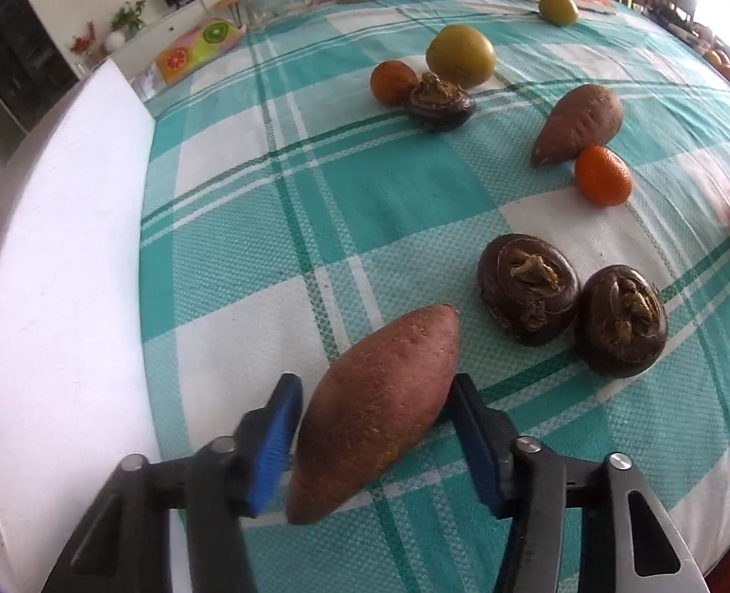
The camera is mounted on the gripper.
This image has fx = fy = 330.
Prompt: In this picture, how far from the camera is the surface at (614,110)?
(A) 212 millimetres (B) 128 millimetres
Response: B

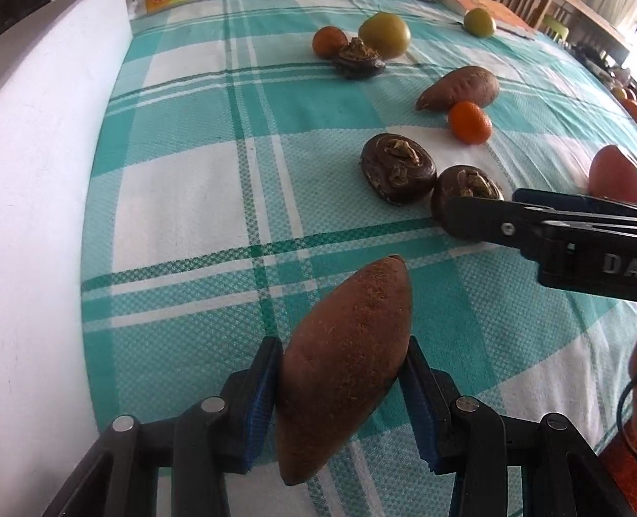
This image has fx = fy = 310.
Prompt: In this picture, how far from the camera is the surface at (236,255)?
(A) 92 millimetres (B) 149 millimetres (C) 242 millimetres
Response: B

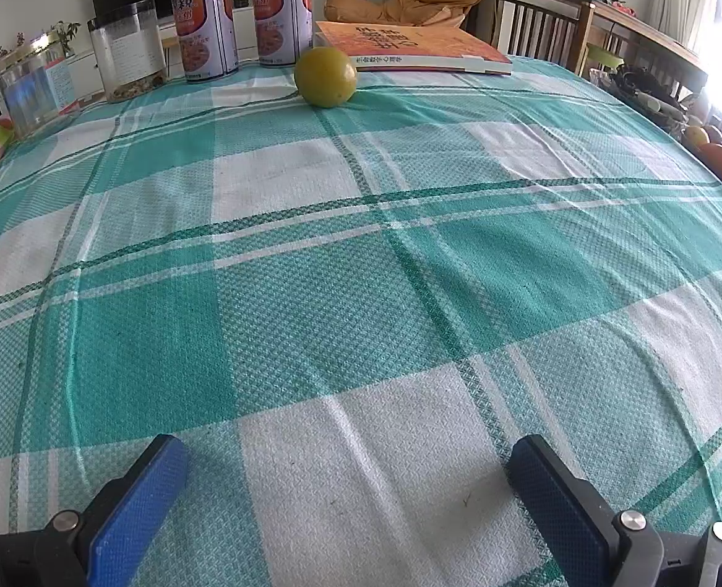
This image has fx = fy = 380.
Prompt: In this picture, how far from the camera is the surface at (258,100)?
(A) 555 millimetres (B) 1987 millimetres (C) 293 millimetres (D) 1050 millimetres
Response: C

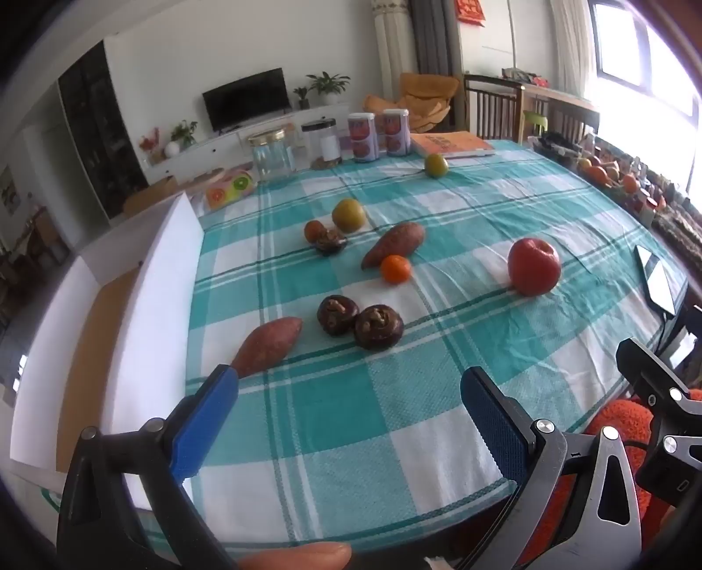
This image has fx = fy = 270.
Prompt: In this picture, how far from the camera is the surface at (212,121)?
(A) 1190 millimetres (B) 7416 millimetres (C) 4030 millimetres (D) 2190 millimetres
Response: D

